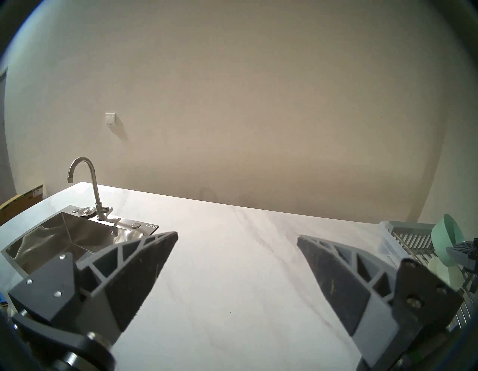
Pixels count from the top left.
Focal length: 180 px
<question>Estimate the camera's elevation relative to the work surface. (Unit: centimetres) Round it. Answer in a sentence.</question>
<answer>It's 46 centimetres up.</answer>
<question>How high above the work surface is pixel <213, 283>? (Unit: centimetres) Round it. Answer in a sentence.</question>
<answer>Its height is 0 centimetres.</answer>
